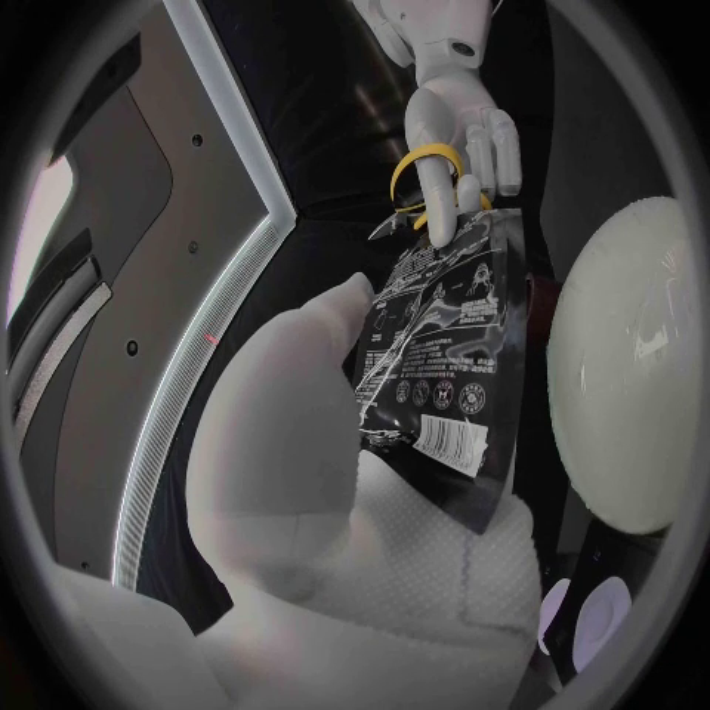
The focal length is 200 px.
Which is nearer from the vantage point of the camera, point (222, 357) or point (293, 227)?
point (222, 357)

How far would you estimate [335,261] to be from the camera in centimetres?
105.6

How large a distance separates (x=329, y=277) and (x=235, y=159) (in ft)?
3.008

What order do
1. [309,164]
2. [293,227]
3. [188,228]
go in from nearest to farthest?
[188,228]
[309,164]
[293,227]

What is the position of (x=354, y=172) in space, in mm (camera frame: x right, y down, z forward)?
(-13, -907, 1056)

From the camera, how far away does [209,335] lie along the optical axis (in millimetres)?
1110

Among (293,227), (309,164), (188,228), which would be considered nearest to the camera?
(188,228)

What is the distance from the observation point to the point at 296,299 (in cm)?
103.9

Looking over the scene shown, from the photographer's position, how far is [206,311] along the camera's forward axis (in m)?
1.066

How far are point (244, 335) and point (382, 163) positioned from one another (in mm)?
1137

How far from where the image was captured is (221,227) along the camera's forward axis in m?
1.014

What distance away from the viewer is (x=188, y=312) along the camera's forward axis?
0.970m

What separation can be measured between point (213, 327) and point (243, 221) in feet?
1.993

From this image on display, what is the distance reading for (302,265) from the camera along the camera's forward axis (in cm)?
116.1

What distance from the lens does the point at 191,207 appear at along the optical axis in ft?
2.677

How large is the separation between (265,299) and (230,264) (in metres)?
0.345

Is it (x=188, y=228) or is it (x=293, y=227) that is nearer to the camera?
(x=188, y=228)

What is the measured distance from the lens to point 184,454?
34.63 inches

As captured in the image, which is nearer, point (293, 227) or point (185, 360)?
point (185, 360)

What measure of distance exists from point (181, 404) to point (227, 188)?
3.750 ft

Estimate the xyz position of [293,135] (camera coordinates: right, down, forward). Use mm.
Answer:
(-394, -1107, 946)

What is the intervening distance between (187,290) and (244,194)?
625mm

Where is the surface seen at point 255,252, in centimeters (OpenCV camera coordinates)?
(-72.6, -59.1, 126.9)
